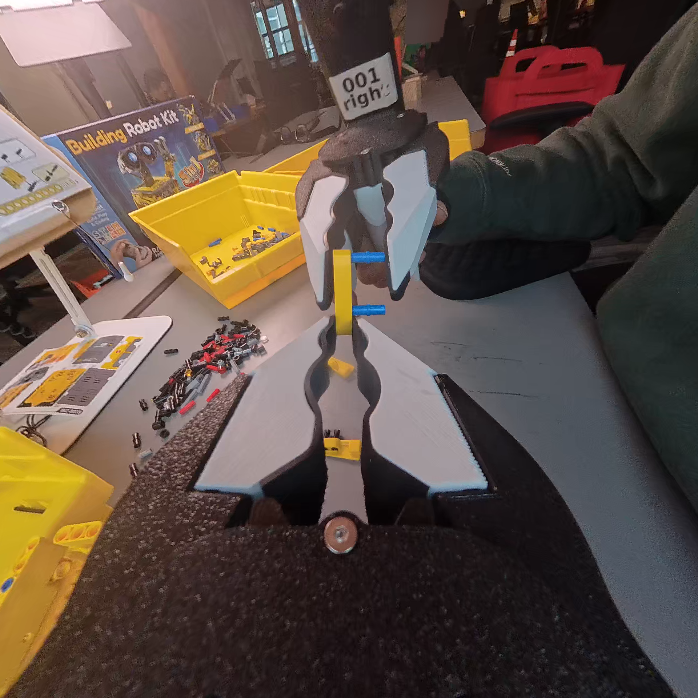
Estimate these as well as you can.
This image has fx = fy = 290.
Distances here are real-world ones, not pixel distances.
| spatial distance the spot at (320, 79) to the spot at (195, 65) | 273.2 centimetres |
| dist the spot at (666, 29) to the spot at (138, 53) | 114.4 centimetres |
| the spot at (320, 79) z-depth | 306.5 centimetres |
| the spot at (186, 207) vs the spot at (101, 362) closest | the spot at (101, 362) |
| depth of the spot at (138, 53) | 54.8 centimetres |
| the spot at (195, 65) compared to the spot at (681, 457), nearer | the spot at (681, 457) |
